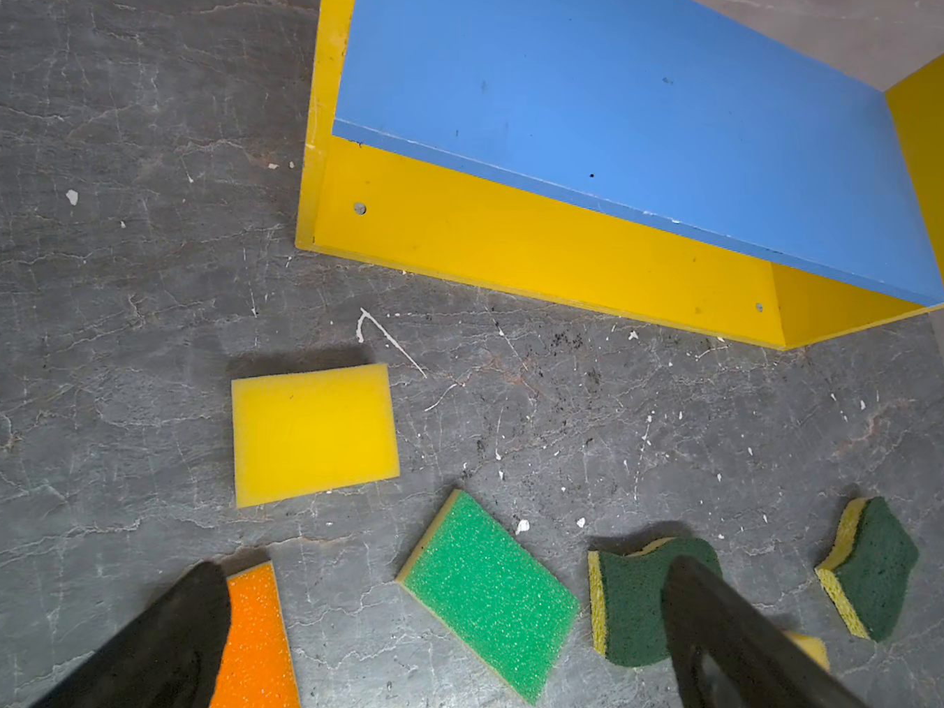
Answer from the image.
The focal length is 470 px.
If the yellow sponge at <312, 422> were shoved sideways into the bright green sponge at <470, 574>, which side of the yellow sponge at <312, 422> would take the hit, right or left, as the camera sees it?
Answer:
right
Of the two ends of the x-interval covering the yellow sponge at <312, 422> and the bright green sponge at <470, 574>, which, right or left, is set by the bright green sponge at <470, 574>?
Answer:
right
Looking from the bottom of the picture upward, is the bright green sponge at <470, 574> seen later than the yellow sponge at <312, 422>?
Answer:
no
